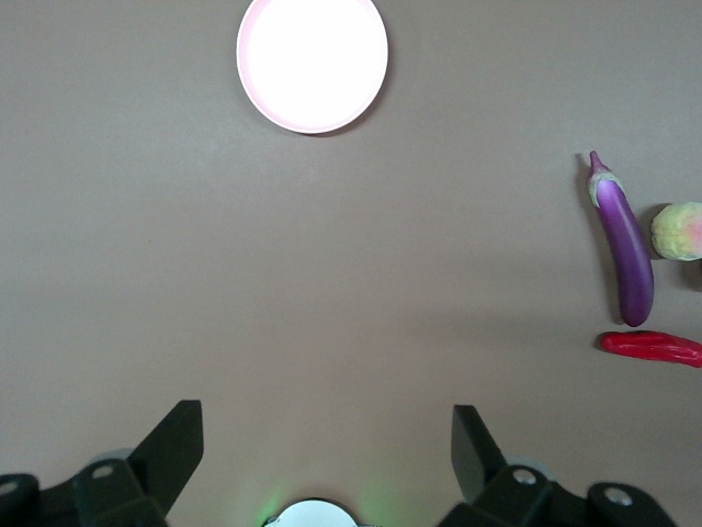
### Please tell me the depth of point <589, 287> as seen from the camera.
608 millimeters

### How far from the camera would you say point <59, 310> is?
662 millimeters

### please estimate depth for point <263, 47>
566 millimeters

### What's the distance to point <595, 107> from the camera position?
564 millimeters

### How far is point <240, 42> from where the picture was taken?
551 millimeters

